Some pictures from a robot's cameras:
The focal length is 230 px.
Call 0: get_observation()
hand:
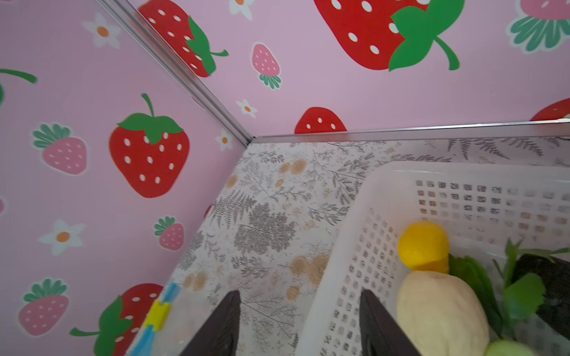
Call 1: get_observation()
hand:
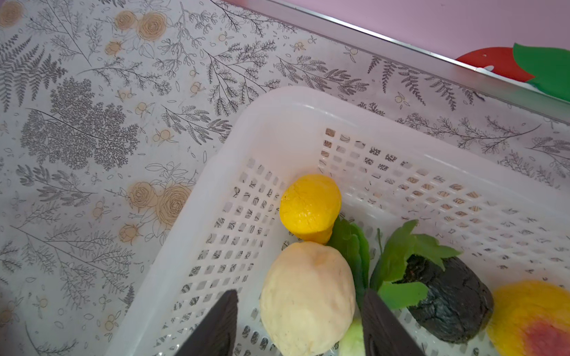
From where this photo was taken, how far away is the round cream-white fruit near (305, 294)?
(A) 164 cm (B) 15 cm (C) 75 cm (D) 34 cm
B

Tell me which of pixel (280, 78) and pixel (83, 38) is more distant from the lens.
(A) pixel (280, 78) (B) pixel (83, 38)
B

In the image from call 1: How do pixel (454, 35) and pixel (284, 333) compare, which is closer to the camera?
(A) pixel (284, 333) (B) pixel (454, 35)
A

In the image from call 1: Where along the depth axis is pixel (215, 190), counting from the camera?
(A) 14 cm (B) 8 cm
A

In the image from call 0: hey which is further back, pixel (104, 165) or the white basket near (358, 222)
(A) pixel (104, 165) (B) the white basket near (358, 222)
A

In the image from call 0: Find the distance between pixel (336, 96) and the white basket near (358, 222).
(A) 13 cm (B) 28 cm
B

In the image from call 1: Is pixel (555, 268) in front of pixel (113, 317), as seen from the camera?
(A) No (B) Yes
B

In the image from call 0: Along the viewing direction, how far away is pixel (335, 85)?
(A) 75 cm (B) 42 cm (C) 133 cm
B

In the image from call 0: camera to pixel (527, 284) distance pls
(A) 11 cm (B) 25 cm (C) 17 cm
C

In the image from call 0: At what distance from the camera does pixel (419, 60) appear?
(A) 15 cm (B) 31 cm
B

